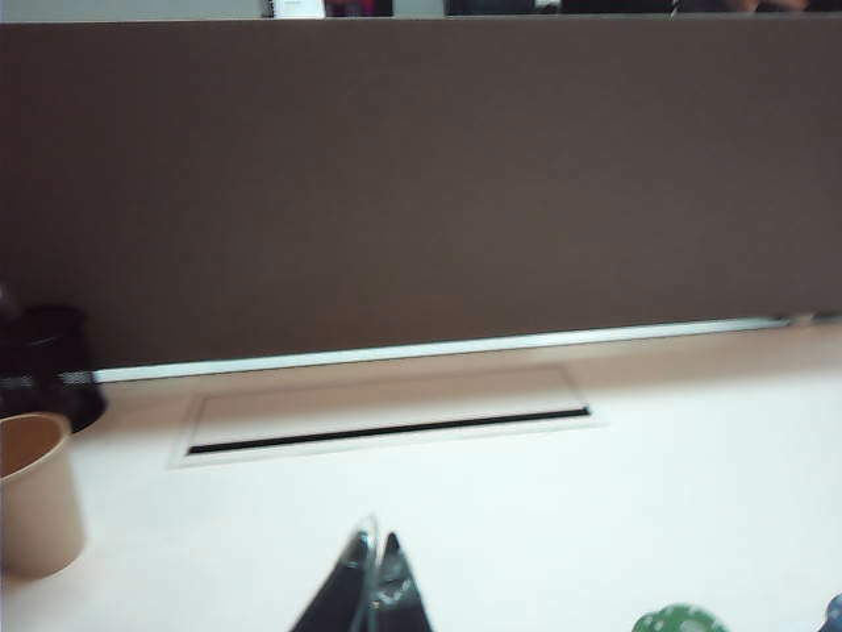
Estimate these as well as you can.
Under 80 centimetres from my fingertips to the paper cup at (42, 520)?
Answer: yes
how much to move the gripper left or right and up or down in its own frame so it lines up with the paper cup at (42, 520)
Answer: 25.0 centimetres left; 22.9 centimetres down
